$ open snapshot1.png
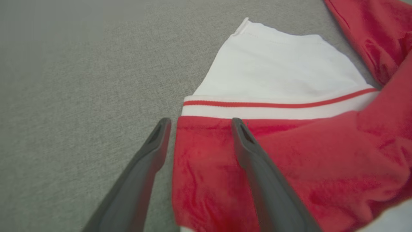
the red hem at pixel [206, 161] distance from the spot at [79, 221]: 85 mm
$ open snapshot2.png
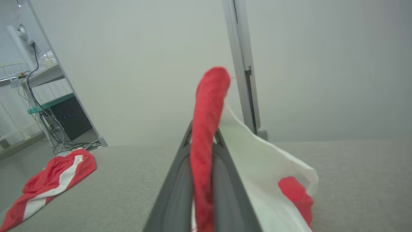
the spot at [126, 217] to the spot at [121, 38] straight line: 688 mm
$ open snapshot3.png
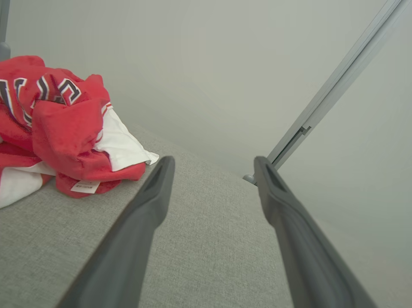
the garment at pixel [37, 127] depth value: 203 mm
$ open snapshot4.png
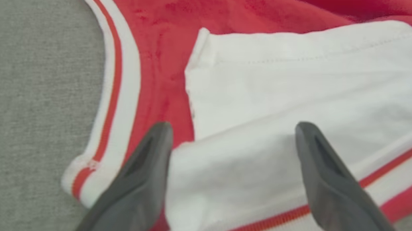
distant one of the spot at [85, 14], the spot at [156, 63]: The spot at [85, 14]
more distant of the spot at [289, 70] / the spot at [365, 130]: The spot at [289, 70]
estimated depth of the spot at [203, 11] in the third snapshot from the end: 520 mm
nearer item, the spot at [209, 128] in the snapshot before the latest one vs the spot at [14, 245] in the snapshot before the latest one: The spot at [14, 245] in the snapshot before the latest one
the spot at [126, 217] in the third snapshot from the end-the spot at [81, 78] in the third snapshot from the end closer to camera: The spot at [126, 217] in the third snapshot from the end
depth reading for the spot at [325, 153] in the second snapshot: 295 mm
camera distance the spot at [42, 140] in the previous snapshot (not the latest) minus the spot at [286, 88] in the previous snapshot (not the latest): -415 mm
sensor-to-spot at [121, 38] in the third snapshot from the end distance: 672 mm
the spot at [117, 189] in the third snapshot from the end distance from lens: 335 mm
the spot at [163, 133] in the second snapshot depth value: 839 mm
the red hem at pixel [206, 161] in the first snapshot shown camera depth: 100 mm
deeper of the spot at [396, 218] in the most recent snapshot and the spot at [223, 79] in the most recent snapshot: The spot at [223, 79] in the most recent snapshot
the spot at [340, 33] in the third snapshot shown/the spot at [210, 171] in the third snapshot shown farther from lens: The spot at [340, 33] in the third snapshot shown
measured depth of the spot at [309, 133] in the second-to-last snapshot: 673 mm
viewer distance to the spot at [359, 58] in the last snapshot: 149 mm
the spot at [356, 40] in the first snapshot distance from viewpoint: 155 mm
